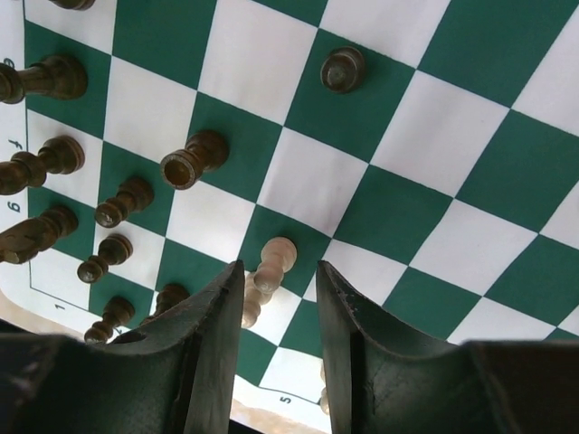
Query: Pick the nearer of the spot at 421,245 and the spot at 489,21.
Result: The spot at 489,21.
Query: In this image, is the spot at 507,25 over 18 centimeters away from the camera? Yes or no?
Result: No.
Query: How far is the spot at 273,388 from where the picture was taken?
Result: Around 21.1 centimeters.
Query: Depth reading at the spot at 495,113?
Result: Around 12.5 centimeters.
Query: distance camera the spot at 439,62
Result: Around 12.1 centimeters.
